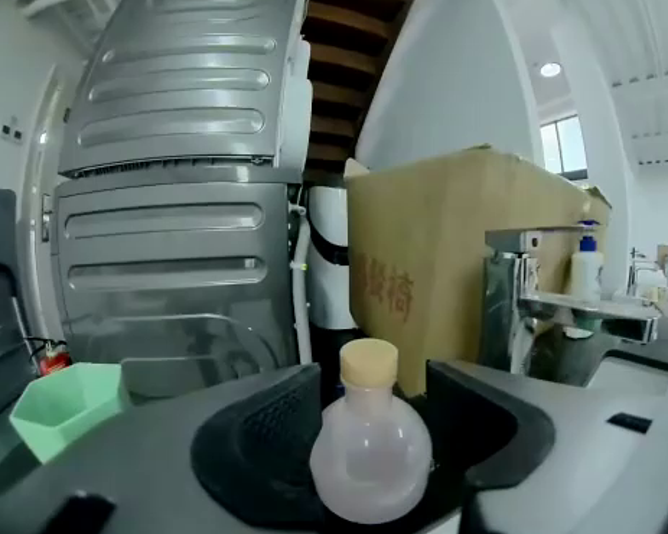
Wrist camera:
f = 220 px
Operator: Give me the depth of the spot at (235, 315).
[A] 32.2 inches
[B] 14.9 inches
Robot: B
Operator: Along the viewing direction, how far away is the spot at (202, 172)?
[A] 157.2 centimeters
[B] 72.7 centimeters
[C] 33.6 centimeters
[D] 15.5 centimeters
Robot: C
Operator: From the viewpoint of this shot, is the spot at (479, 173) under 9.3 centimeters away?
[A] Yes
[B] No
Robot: B
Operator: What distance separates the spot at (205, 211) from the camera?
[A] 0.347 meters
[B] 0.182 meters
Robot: A
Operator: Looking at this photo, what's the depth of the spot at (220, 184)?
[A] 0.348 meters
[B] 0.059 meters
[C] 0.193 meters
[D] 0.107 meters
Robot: A
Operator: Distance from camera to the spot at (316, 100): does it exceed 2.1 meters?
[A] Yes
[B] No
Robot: B
